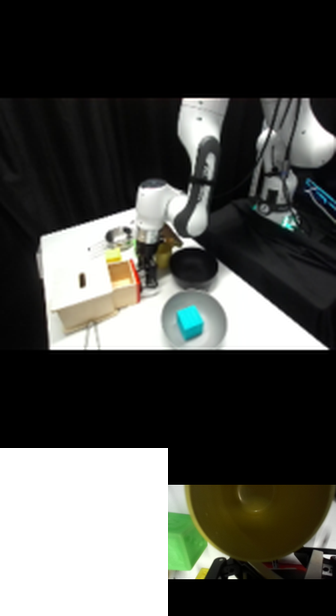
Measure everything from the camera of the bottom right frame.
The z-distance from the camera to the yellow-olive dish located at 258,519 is 116 millimeters.
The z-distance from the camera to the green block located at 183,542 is 101 millimeters.
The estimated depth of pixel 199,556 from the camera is 136 millimeters.
